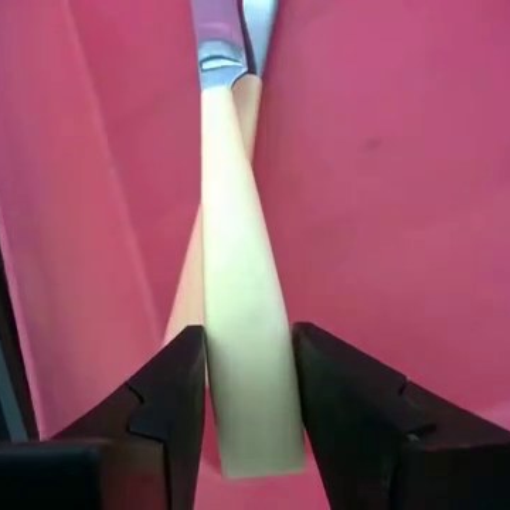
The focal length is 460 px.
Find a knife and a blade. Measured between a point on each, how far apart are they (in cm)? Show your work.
Knife: at (247, 326), depth ≈ 9.9 cm
Blade: at (228, 55), depth ≈ 14.3 cm
Gap in the image plane ≈ 7.8 cm
Depth gap = 14.3 - 9.9 = 4.4 cm
Straight-line distance = sqrt(gap in the image plane^2 + depth gap^2) = sqrt(7.8^2 + 4.4^2) = 9.0 cm
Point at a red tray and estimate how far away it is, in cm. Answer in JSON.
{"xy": [455, 150], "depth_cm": 14.9}
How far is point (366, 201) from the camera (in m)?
0.156
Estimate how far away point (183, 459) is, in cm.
7.2
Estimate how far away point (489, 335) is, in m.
0.140
